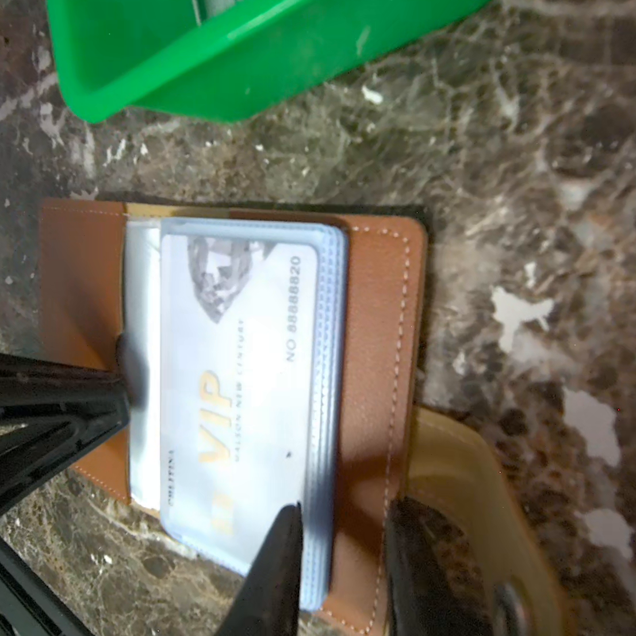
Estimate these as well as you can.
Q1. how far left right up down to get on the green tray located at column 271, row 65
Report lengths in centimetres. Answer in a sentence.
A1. In the wrist camera view, aligning the jaws with the green tray takes a move of 1.3 centimeters to the left and 9.3 centimeters up.

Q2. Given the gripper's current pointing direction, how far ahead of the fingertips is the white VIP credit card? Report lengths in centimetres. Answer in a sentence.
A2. The approach-axis offset between the TCP and the white VIP credit card is 2.7 centimeters.

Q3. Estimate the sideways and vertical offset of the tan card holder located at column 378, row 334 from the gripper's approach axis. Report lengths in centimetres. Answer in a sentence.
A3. In the gripper's frame, pointing the fingers straight at the tan card holder located at column 378, row 334 calls for a shift of 1.0 centimeters to the right and 4.0 centimeters up.

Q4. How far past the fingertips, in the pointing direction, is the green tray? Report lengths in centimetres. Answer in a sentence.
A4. Measured along the approach axis, the fingertips are short of the green tray by 3.4 centimeters.

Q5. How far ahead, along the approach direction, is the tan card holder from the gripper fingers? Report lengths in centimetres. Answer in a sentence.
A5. The gripper's remaining advance to be level with the tan card holder is 1.7 centimeters.

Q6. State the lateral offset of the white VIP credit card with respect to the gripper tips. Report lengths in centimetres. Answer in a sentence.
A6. The left/right gap between the gripper fingers and the white VIP credit card measures 2.6 centimeters to the left.

